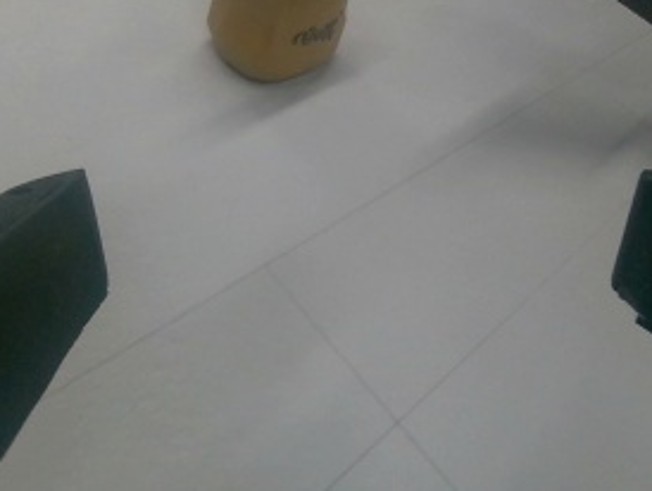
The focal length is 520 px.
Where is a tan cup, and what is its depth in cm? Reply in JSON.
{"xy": [279, 5], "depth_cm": 27.8}
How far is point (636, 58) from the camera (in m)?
0.428
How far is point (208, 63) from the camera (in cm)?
32.2
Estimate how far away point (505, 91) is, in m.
0.367
